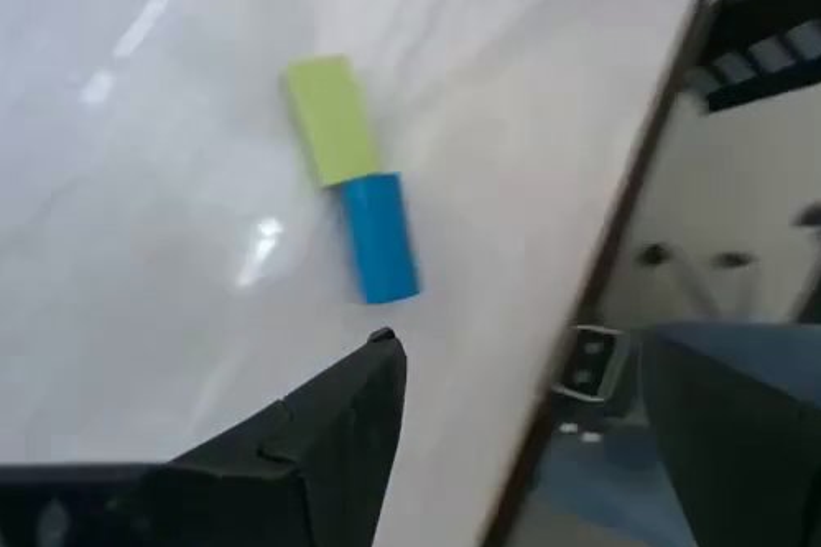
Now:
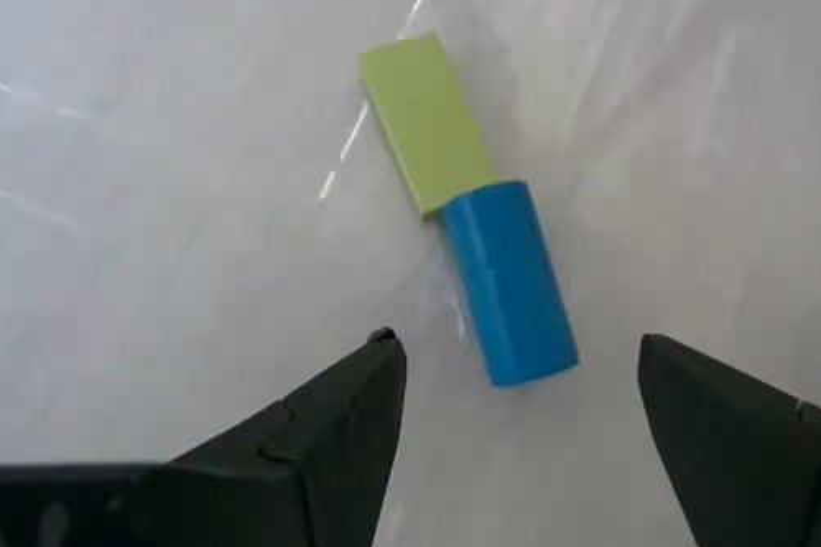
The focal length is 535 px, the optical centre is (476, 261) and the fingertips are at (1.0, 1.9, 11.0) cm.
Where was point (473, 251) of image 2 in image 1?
[360, 216]
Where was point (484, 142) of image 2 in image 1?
[371, 143]
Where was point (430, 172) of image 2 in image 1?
[332, 159]
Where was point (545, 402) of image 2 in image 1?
[394, 317]
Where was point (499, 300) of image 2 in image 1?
[374, 252]
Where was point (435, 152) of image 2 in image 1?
[337, 145]
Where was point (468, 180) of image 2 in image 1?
[358, 168]
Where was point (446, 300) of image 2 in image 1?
[335, 244]
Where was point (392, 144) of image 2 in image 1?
[307, 136]
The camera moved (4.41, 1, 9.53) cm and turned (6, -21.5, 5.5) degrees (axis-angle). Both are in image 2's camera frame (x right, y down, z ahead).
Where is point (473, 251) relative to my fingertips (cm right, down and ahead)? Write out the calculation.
Match in image 1: (360, 216)
Lens distortion: small
Corrected for the turn = (360, 216) rotated by (-6, 21.5, -5.5) degrees = (562, 274)
Disparity in x = 562 − 473 = 89 px
Pixels from centre = 562 − 476 = 86 px
Depth = (focal length × move right − pixels from centre × move ahead) ÷ disparity = (535 × 4.41 − 86 × 9.53) ÷ 89 = (2359.35 − 819.58) ÷ 89 = 1539.77 ÷ 89 = 17.3 cm
Right of the camera = (x − centre x) × depth ÷ focal length = (473 − 476) × 17.3 ÷ 535 = -0.1 cm
Down from the camera = (y − centre y) × depth ÷ focal length = (251 − 261) × 17.3 ÷ 535 = -0.3 cm
From the fingertips = (right, down, depth) − fingertips = (-0.1, -0.3, 17.3) − (1.0, 1.9, 11.0) = (-1.1, -2.2, 6.3) cm
Between the fingers? no
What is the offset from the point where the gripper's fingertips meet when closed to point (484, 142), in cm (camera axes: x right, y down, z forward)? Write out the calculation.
Match in image 1: (371, 143)
Lens distortion: small
Corrected for the turn = (371, 143) rotated by (-6, 21.5, -5.5) degrees = (566, 202)
Disparity in x = 566 − 484 = 82 px
Pixels from centre = 566 − 476 = 90 px
Depth = (focal length × move right − pixels from centre × move ahead) ÷ disparity = (535 × 4.41 − 90 × 9.53) ÷ 82 = (2359.35 − 857.7) ÷ 82 = 1501.65 ÷ 82 = 18.3 cm
Right of the camera = (x − centre x) × depth ÷ focal length = (484 − 476) × 18.3 ÷ 535 = 0.3 cm
Down from the camera = (y − centre y) × depth ÷ focal length = (142 − 261) × 18.3 ÷ 535 = -4.1 cm
From the fingertips = (right, down, depth) − fingertips = (0.3, -4.1, 18.3) − (1.0, 1.9, 11.0) = (-0.7, -6.0, 7.3) cm
Between the fingers? no
